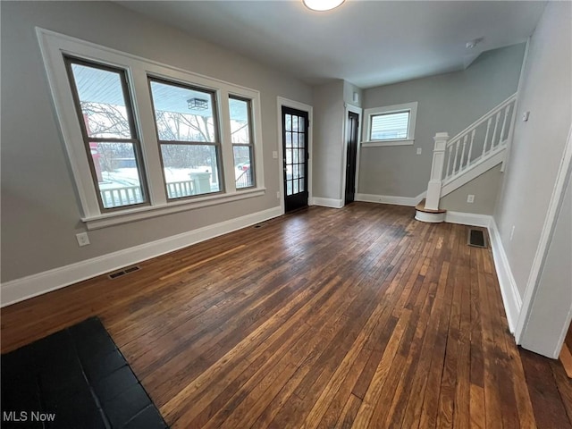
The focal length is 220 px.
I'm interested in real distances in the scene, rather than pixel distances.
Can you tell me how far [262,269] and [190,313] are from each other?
2.75ft

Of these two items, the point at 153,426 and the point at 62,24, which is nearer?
the point at 153,426

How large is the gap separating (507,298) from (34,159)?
4.11 m

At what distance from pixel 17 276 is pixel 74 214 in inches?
25.6

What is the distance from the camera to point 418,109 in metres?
4.69

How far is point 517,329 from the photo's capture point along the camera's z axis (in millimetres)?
1446

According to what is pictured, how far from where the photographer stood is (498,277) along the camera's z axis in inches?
85.5

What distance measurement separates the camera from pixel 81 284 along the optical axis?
7.21ft

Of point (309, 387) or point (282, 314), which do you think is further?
point (282, 314)

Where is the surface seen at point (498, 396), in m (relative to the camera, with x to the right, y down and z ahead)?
(1.07, 0.92, 1.13)

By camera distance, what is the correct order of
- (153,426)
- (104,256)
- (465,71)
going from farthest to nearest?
(465,71) → (104,256) → (153,426)

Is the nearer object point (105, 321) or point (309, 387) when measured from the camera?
point (309, 387)

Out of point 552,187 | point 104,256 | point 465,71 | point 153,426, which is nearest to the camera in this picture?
point 153,426

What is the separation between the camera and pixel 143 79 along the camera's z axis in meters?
2.45

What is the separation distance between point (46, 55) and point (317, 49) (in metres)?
2.98

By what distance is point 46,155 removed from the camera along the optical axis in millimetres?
1981

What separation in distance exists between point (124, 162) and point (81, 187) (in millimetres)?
486

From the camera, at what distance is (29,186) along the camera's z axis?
6.29 feet

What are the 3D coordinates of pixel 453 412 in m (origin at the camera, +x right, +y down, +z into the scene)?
(0.80, 0.94, 1.06)

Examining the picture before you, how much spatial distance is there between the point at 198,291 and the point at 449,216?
4.12m

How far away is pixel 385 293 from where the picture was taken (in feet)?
6.48

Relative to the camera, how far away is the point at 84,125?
2164 millimetres

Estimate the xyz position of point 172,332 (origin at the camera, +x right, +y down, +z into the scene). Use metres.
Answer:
(-0.81, 0.84, 1.60)
